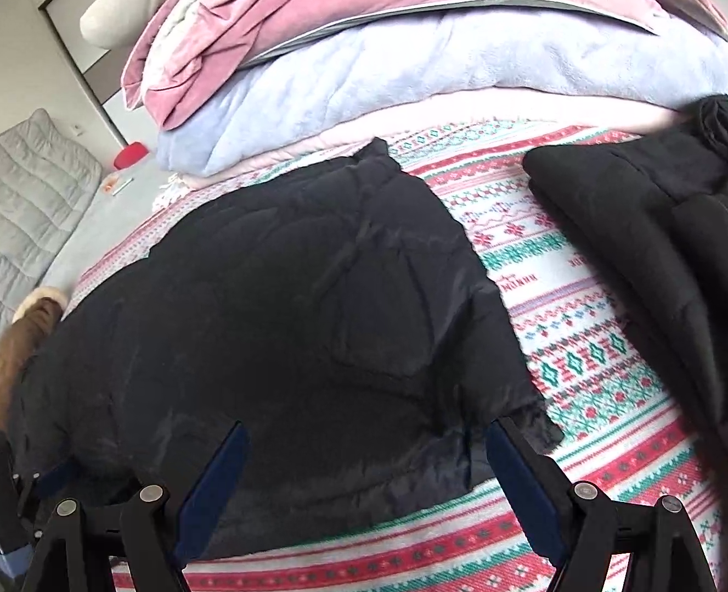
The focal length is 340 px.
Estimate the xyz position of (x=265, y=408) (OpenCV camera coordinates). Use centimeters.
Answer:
(-5.7, 6.4, 18.4)

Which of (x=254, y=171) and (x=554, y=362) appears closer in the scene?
(x=554, y=362)

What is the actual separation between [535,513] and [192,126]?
1.811ft

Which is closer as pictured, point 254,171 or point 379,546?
point 379,546

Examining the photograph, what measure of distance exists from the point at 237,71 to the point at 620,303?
1.746 feet

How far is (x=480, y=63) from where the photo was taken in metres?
0.30

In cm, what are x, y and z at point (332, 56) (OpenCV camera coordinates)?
(-4.0, -30.7, 35.8)

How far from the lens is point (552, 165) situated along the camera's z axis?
21.5 cm

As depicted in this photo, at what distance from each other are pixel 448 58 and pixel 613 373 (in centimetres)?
35.4

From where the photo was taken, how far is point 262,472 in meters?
0.16

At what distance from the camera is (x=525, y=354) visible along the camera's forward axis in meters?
0.19

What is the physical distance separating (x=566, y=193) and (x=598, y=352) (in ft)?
0.35

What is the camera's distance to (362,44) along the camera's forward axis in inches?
13.36

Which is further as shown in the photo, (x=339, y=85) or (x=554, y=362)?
(x=339, y=85)

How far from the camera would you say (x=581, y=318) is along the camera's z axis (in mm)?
191

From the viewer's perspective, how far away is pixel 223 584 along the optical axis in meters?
0.15

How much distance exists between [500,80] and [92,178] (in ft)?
5.21

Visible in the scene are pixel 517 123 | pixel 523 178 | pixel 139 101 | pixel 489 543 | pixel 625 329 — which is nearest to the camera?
pixel 489 543

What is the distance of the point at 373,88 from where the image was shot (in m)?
0.36

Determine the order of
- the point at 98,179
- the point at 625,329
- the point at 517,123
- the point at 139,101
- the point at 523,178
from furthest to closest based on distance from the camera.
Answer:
1. the point at 98,179
2. the point at 139,101
3. the point at 517,123
4. the point at 523,178
5. the point at 625,329

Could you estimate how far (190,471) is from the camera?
7.4 centimetres

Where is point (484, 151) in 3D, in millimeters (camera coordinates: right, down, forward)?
(129, -159, 334)

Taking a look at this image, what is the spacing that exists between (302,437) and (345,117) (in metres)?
0.39
